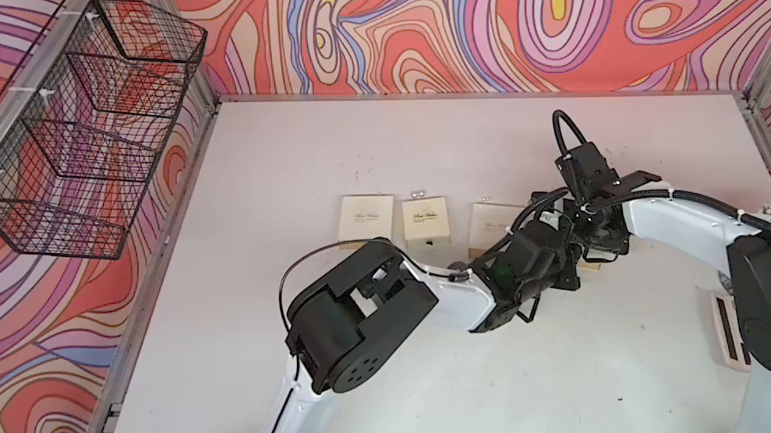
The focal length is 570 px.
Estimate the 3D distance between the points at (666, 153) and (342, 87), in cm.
68.7
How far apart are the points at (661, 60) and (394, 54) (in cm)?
56.0
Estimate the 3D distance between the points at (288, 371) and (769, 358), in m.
0.46
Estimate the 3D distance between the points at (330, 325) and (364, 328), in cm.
4.1
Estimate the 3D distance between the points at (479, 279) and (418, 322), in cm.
18.4
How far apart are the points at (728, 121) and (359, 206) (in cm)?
78.1
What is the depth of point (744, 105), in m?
1.25
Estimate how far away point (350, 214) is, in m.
0.99
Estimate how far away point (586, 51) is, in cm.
118.6
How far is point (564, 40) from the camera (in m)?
1.16
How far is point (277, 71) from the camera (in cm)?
120.5
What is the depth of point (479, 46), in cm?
116.9
